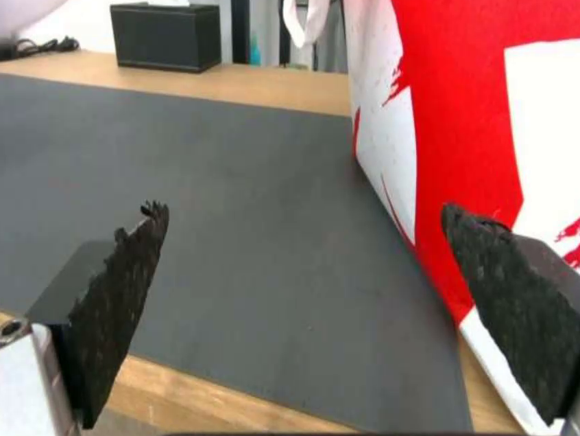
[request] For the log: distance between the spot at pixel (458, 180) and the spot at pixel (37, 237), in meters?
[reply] 0.320
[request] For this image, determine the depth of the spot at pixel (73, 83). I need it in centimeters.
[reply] 61.5
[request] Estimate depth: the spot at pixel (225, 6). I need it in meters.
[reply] 0.974
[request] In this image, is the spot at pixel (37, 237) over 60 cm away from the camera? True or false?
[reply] False.
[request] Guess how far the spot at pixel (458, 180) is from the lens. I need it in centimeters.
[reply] 17.1
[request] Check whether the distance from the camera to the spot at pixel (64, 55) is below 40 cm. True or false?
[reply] False.
